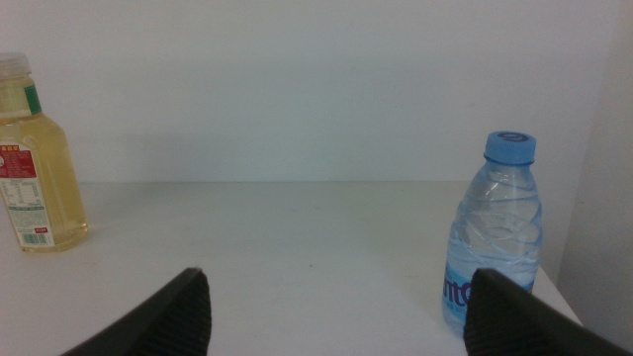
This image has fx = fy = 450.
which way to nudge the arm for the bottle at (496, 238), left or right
Right

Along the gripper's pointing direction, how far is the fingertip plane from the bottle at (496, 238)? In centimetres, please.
Approx. 18.2 centimetres

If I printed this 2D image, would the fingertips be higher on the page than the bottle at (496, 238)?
No

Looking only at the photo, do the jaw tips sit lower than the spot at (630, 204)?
Yes

